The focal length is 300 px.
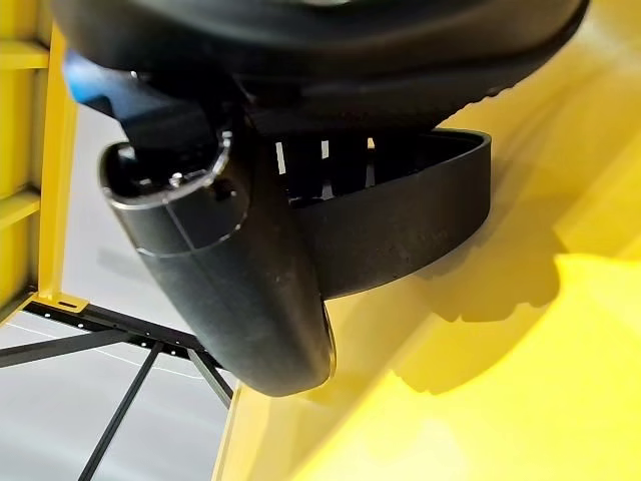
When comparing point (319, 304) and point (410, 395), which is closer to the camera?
point (319, 304)

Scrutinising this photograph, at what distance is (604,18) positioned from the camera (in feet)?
0.310

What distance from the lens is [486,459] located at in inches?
3.28

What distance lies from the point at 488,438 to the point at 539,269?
0.167ft

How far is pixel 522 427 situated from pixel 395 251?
5.7 centimetres

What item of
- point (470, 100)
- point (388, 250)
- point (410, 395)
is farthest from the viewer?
point (410, 395)

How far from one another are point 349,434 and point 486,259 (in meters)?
0.108

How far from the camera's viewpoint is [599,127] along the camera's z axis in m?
0.085

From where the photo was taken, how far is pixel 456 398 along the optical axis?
0.100 metres

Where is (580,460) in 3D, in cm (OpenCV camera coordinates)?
(5.7, 4.6, 6.4)

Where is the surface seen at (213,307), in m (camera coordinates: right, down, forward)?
(-0.021, 0.012, 0.061)

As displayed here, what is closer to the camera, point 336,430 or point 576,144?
point 576,144

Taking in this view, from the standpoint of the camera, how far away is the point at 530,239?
94mm

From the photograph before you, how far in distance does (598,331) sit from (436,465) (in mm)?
64

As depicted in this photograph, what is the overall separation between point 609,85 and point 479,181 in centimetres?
4.7

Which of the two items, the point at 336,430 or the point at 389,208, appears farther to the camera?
the point at 336,430

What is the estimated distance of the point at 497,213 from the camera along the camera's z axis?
11.0 cm

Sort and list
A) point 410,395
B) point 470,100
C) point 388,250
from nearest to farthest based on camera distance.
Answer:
point 470,100 < point 388,250 < point 410,395

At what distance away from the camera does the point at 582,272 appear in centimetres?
7.7

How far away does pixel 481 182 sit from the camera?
0.089m

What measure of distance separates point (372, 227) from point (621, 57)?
0.091 metres

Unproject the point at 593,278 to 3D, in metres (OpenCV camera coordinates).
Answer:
(0.068, 0.007, 0.074)

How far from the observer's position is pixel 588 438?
0.064 metres
